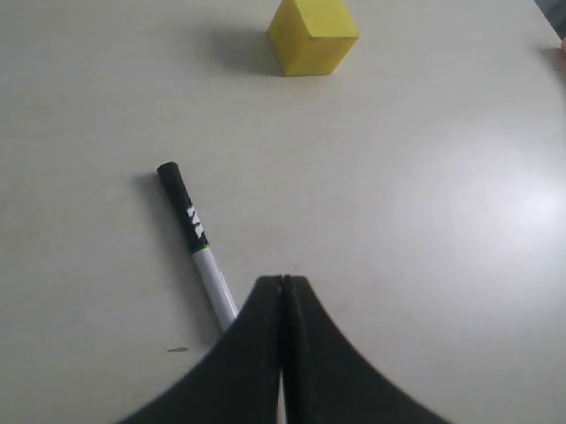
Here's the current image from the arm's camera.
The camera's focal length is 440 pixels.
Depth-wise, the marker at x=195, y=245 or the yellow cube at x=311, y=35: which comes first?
The marker is nearer.

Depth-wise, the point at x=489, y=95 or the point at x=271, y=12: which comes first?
The point at x=271, y=12 is nearer.

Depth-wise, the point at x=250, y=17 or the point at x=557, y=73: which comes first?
The point at x=250, y=17 is nearer.

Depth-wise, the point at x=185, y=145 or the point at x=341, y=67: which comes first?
The point at x=185, y=145 is nearer.

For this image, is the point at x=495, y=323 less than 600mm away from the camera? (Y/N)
Y

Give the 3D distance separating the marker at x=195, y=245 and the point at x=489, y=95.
About 445mm apart.

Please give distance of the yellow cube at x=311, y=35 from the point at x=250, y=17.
approx 95mm

